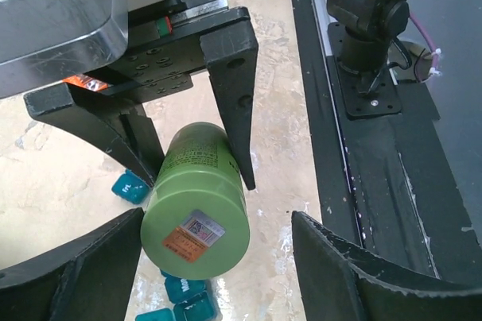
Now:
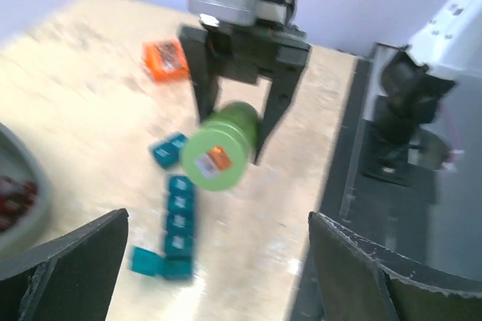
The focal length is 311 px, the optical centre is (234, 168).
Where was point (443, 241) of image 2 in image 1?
[461, 156]
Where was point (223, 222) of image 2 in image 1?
hidden
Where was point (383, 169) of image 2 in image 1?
[371, 103]
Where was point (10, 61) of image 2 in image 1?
out of view
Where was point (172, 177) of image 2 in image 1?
hidden
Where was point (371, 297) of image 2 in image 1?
on the gripper
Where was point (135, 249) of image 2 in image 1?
[139, 317]
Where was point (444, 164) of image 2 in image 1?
[431, 71]
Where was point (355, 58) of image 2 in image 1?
out of view
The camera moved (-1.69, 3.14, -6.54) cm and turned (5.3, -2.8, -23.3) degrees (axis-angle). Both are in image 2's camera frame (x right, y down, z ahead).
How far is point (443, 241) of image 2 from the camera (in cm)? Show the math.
In image 1: (461, 156)
Lens distortion: small
Corrected for the turn = (461, 156) rotated by (-5.3, 2.8, 23.3) degrees = (468, 283)
Shift in y = 283 - 241 = 42 px
Pixels from centre = 283 - 168 = 115 px
Depth = (focal length × move down - pixels from centre × move ahead) / shift = (311 × 3.14 - 115 × (-6.54)) / 42 = (976.54 - (-752.1)) / 42 = 1728.64 / 42 = 41.2 cm
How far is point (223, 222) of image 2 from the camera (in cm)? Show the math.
In image 1: hidden, so can't triangulate
Estimated depth ≈ 42.1 cm
